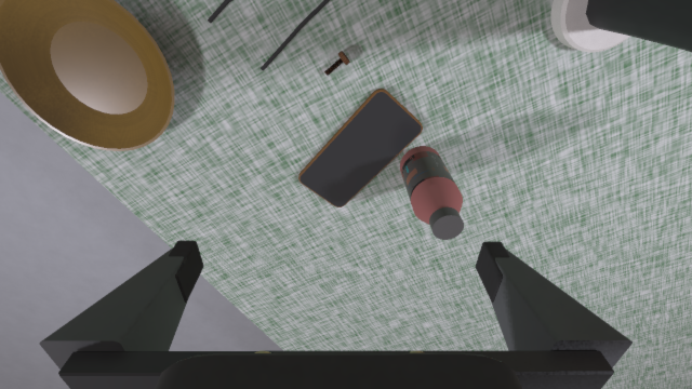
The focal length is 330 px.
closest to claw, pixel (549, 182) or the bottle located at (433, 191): the bottle located at (433, 191)
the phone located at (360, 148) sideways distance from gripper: right 0.9 in
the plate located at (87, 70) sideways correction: left 10.5 in
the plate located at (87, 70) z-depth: 13.7 in
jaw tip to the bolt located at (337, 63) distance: 10.7 in
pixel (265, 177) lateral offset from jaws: left 3.9 in
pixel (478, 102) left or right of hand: right
